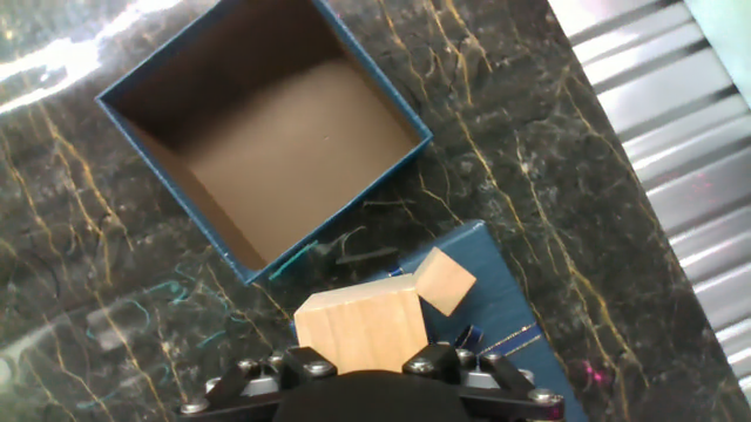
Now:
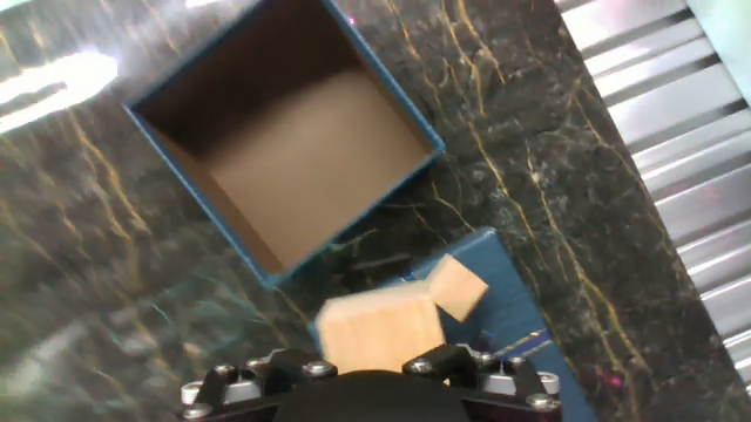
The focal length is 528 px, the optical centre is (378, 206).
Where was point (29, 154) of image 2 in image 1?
out of view
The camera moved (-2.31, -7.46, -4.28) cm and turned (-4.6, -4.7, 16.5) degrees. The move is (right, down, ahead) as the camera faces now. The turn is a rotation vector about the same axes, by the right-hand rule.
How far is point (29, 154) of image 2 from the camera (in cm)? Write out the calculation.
In image 1: out of view, so can't triangulate
Depth ≈ 44.1 cm
